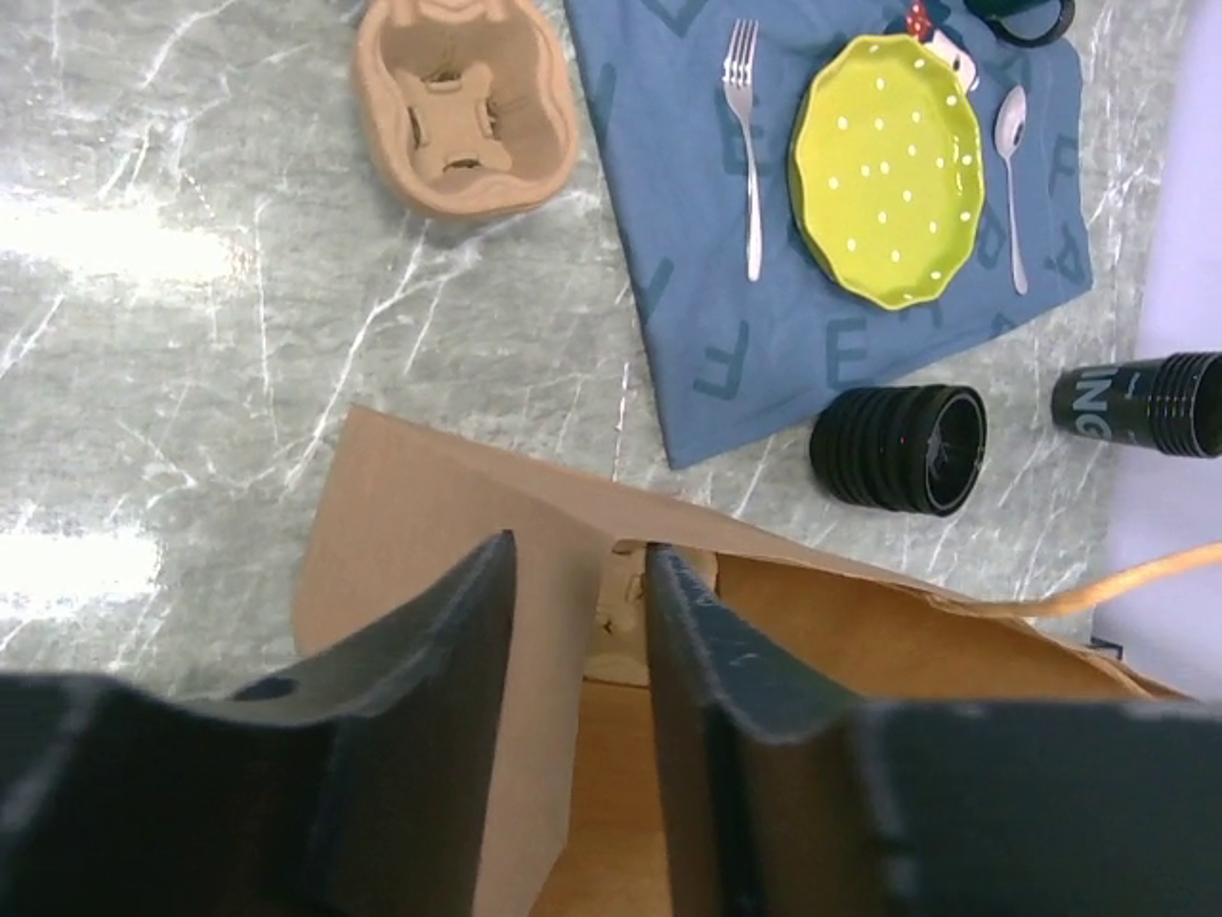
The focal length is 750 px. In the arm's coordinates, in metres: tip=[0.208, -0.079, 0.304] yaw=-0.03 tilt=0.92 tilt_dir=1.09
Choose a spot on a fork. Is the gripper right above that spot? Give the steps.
Fork: pixel (739, 94)
Spot straight below the gripper: (338, 455)
Gap right in the image ≈ 0.260 m
Gap up in the image ≈ 0.235 m
Image right, in the arm's axes = (cos(yaw), sin(yaw)) = (cos(-0.03), sin(-0.03)) = (1.000, -0.030)
Image up, in the arm's axes = (-sin(yaw), cos(yaw)) = (0.030, 1.000)
Move = gap right · image right + gap up · image up = 0.260 · (1.000, -0.030) + 0.235 · (0.030, 1.000) = (0.267, 0.227) m
Goal = tip + move = (0.208, -0.079) + (0.267, 0.227) = (0.475, 0.148) m
Distance to move = √(0.267² + 0.227²) = 0.350 m
Lined up (within 0.02 m)? 0.350 ≥ 0.02, so no
